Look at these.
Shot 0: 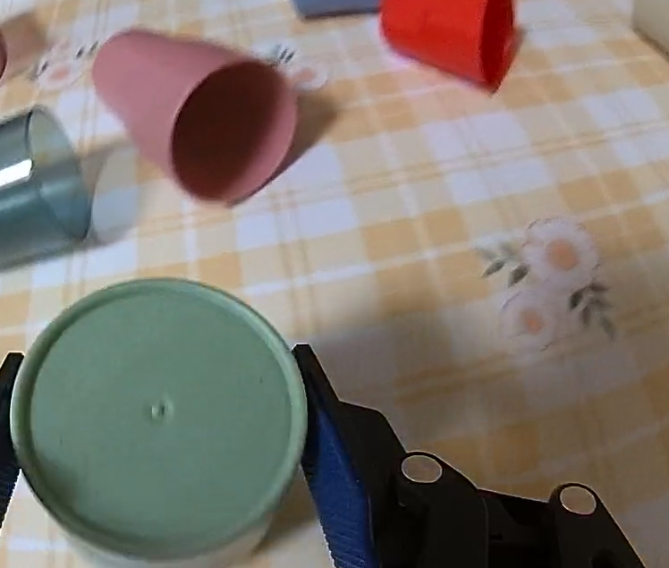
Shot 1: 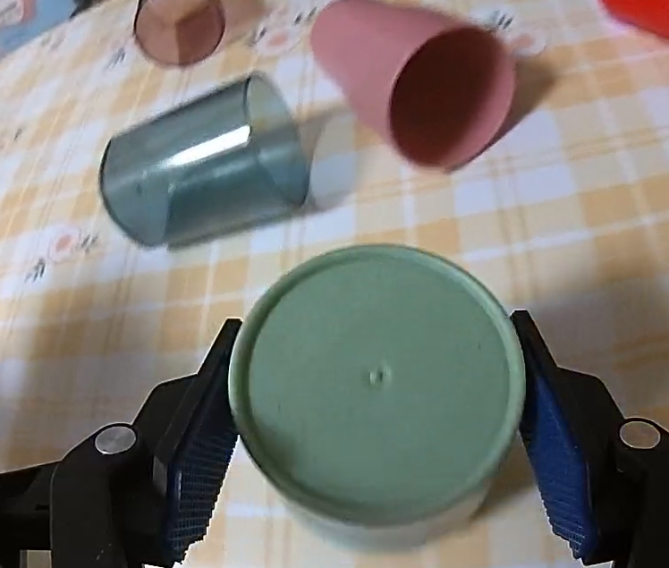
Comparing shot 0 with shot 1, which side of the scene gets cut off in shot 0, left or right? left
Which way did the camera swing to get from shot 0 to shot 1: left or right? left
